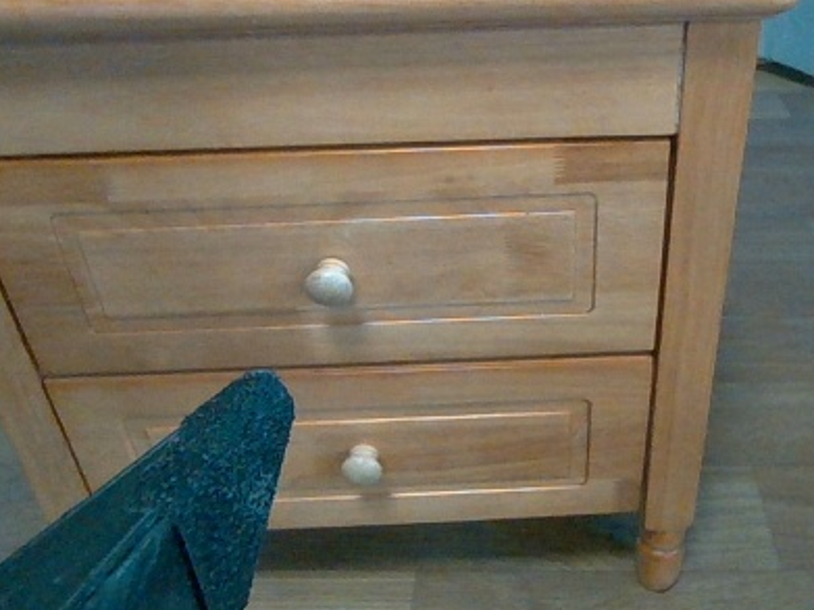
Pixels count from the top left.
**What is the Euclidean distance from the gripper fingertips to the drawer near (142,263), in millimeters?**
436 mm

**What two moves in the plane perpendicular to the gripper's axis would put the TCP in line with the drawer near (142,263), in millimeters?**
left by 230 mm / down by 192 mm

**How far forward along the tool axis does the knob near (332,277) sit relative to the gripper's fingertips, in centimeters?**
30.3 cm

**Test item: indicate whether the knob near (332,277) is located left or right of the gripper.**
left

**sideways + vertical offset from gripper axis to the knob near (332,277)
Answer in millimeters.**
left by 119 mm / down by 193 mm

